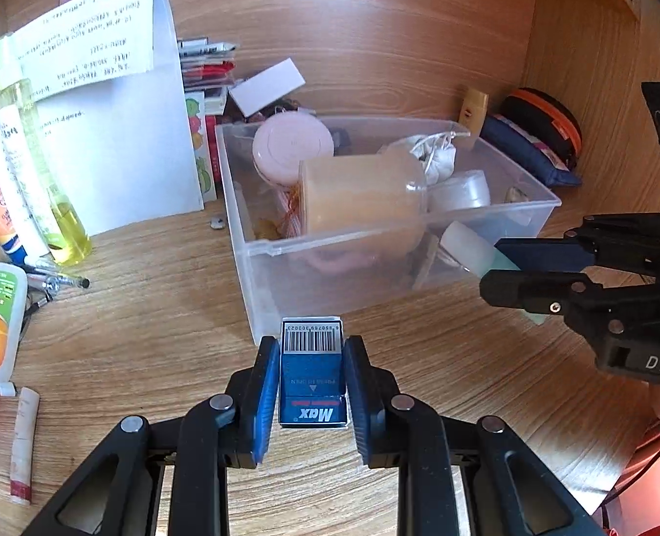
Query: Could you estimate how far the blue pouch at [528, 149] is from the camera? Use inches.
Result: About 13.2 in from the camera.
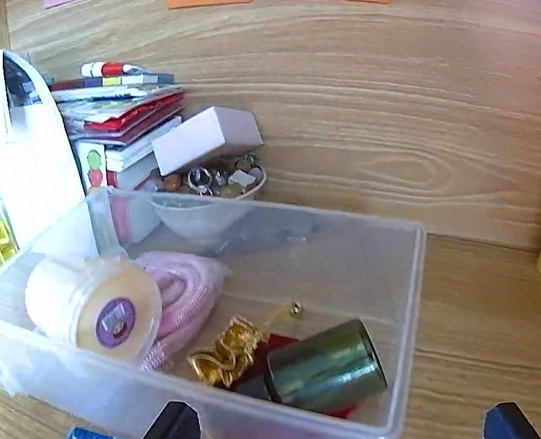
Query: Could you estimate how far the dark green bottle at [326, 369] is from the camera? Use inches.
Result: About 7.7 in from the camera.
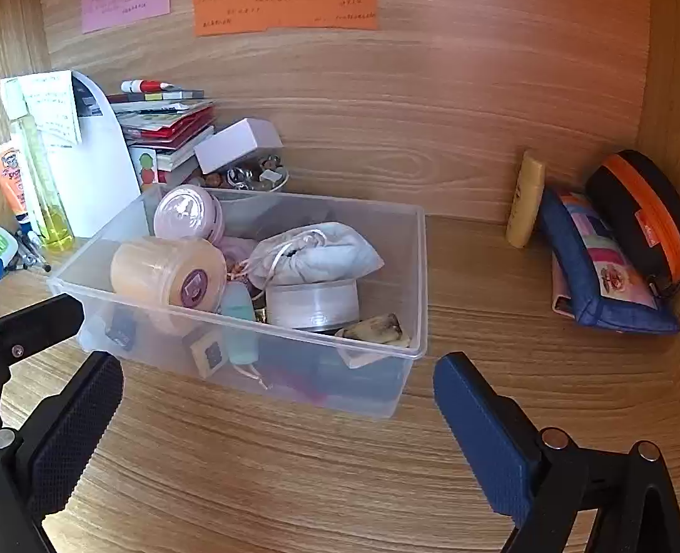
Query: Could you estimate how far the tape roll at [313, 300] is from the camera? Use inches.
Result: About 9.9 in from the camera.
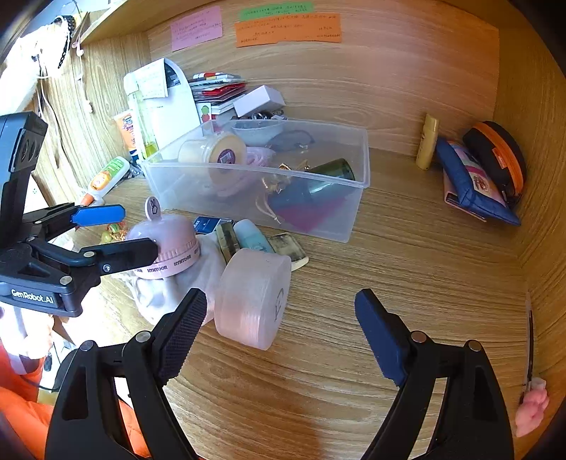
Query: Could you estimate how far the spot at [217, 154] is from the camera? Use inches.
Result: About 8.5 in from the camera.
